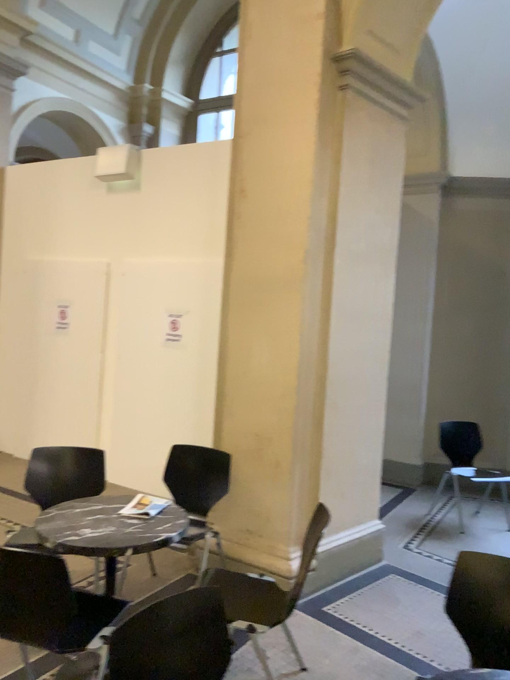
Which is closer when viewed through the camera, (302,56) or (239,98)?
(302,56)

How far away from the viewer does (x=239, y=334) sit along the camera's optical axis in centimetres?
355

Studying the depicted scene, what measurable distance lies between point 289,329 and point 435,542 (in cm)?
215

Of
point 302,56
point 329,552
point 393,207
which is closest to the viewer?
point 302,56

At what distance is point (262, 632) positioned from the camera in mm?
2920

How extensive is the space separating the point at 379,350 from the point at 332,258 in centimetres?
75

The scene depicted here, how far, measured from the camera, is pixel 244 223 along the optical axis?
3549 mm

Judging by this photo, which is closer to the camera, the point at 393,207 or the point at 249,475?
the point at 249,475

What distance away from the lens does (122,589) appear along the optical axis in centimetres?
324

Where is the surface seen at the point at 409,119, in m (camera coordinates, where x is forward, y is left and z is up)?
(3.88, -1.04, 1.49)

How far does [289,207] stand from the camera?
3.38m

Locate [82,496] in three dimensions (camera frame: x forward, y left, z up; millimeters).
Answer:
(3146, 961, -878)

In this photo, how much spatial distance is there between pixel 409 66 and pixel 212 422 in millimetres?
2985

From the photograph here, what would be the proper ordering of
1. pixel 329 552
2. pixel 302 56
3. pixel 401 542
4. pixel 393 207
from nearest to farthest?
pixel 302 56, pixel 329 552, pixel 393 207, pixel 401 542

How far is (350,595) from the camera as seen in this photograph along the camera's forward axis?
3.35 metres

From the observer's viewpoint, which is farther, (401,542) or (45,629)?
(401,542)

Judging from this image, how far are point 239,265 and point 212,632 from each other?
2.30m

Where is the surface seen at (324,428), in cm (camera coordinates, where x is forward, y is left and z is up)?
(358, -43, -56)

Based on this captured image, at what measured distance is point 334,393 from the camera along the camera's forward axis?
3584 mm

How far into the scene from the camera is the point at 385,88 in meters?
3.58

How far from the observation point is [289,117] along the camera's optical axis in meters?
3.37

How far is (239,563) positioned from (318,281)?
1759mm

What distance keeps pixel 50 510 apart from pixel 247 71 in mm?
2830
